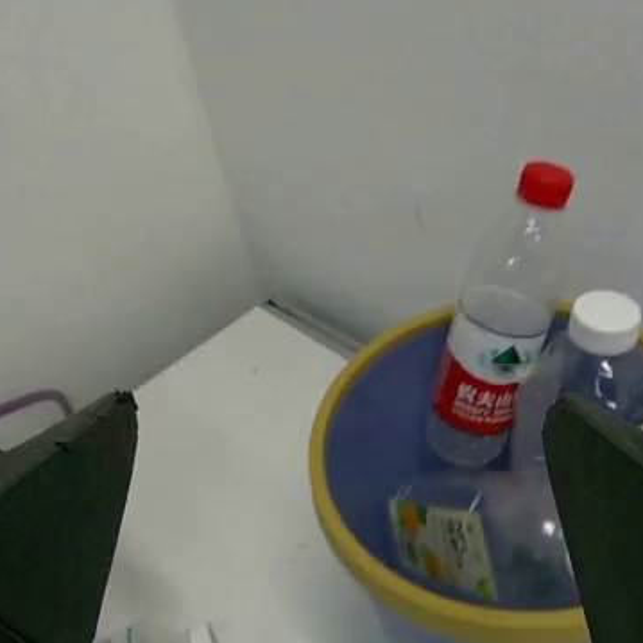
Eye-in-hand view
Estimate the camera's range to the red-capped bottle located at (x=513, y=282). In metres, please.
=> Looks like 0.439 m.
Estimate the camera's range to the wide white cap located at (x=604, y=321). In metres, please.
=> Looks like 0.405 m.
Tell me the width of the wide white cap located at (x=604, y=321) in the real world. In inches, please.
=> roughly 1.6 in
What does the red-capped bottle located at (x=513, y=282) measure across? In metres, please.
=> About 0.060 m, judging by the image.
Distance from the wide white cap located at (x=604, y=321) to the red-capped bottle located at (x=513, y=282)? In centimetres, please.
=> About 6.2 cm, straight-line.
